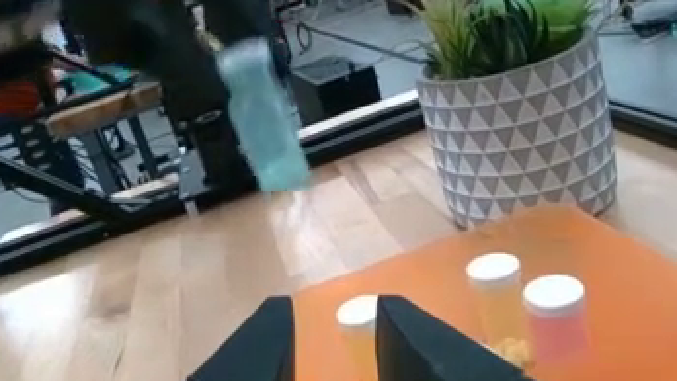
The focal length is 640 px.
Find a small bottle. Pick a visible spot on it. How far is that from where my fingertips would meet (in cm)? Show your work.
Where the fingertips would meet: pixel (348, 323), depth ≈ 10.9 cm
Small bottle: pixel (553, 294), depth ≈ 29.2 cm
Forward = object depth - fingertip depth = 29.2 - 10.9 = 18.3 cm
Right of the fingertips ≈ 11.2 cm
Down from the fingertips ≈ 1.8 cm
Distance = √(forward² + right² + down²) = √(18.3² + 11.2² + 1.8²) = 21.5 cm
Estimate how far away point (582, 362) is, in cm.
25.6
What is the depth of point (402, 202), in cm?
59.6
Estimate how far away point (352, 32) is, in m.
4.197
